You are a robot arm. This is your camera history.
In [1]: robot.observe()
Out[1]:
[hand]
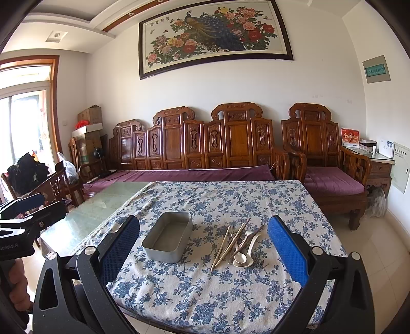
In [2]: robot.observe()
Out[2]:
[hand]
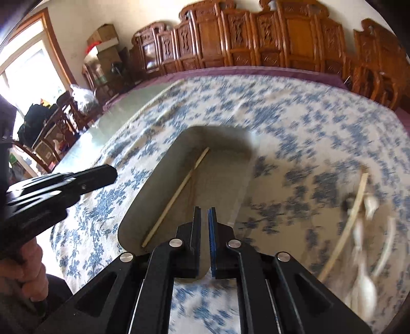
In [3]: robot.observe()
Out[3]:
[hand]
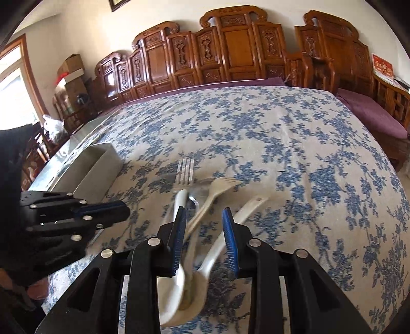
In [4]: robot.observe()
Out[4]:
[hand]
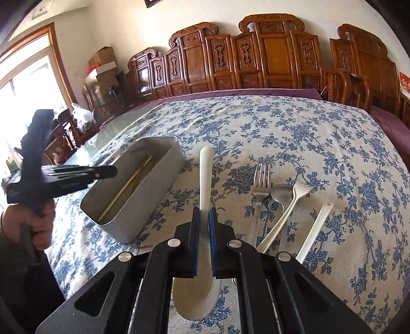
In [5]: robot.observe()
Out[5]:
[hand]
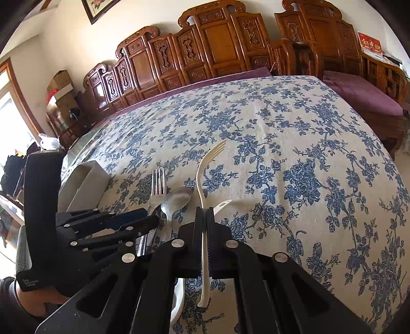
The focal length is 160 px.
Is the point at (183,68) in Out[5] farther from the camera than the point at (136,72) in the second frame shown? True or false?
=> False
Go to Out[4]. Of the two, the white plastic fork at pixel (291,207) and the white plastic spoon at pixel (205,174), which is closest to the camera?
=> The white plastic spoon
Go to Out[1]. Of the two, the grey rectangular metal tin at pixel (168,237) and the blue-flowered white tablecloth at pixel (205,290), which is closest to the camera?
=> The blue-flowered white tablecloth
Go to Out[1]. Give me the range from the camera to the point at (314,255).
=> 6.0cm
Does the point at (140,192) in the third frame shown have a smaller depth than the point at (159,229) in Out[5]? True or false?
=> False
